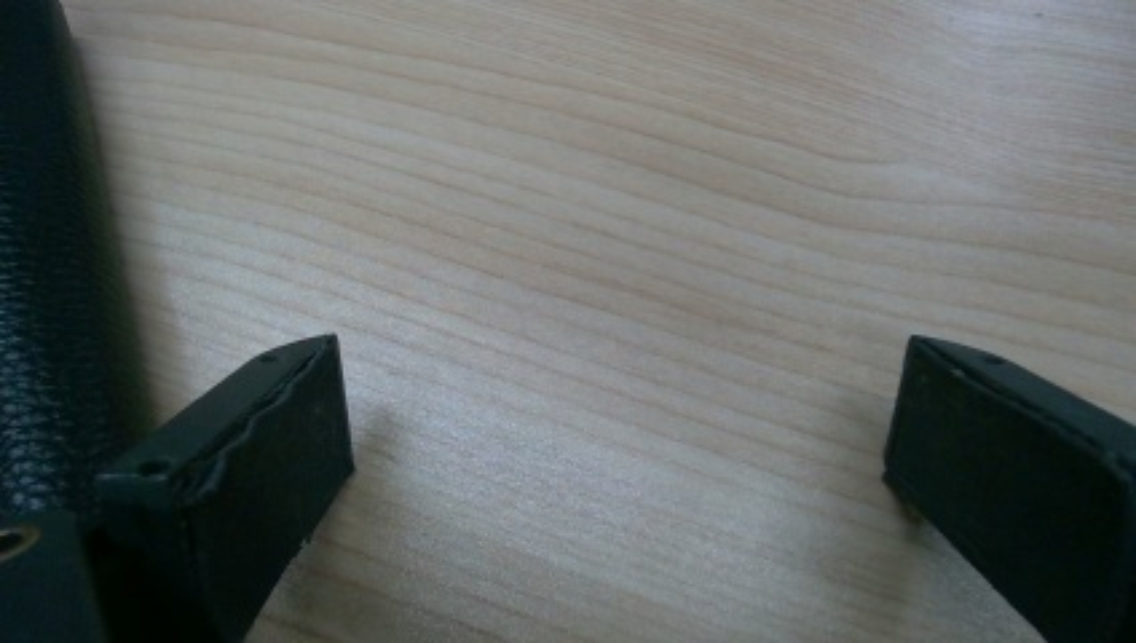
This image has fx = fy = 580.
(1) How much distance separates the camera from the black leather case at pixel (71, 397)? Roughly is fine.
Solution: about 8 centimetres
